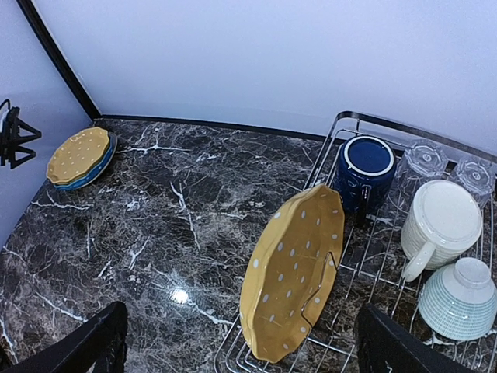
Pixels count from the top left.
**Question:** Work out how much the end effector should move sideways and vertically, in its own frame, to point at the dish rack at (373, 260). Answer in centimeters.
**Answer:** right by 19.6 centimeters / down by 16.2 centimeters

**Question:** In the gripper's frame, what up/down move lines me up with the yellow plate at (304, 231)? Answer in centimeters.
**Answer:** down by 6.5 centimeters

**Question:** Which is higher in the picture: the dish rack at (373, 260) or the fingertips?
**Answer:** the dish rack at (373, 260)

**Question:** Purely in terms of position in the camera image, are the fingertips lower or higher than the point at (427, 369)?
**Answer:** higher

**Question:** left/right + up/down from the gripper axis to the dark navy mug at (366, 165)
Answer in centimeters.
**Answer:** right by 16.3 centimeters / down by 2.5 centimeters

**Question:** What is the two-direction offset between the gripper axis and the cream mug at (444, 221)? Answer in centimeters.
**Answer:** right by 23.9 centimeters / down by 5.7 centimeters

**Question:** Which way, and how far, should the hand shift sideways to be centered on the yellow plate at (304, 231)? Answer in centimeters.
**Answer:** right by 6.3 centimeters

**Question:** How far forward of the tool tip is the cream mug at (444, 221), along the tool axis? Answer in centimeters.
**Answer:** roughly 14.5 centimeters

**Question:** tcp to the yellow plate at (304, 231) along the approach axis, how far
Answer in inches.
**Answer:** roughly 6.1 inches

